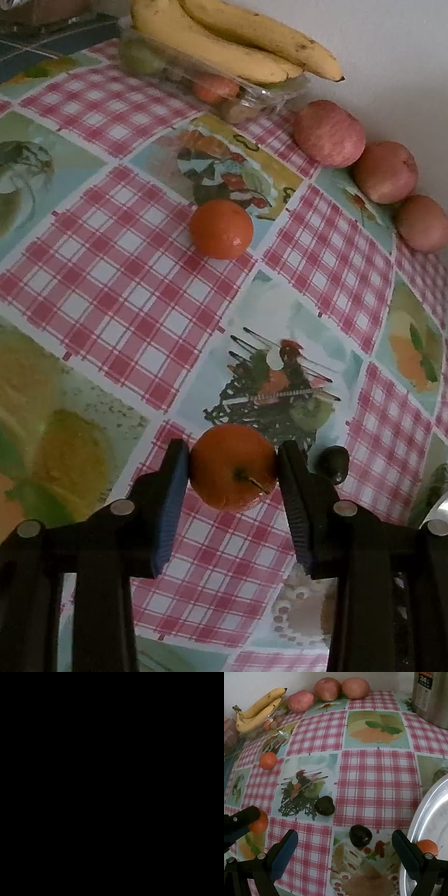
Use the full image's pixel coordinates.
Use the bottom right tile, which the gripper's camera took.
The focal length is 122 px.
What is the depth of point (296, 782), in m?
0.196
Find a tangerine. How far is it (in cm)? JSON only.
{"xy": [426, 847], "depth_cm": 10.3}
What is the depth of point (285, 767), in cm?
21.3
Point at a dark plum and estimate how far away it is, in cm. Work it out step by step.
Position in the image: (360, 835)
Edge pixels: (349, 830), (370, 842)
Apparent size = sqrt((370 - 349)^2 + (842 - 830)^2) = 24 px
Actual size: about 2.7 cm
Distance from the camera = focal length * actual size / apparent size = 122 * 2.7 / 24 = 13.7 cm
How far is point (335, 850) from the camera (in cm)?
15.1
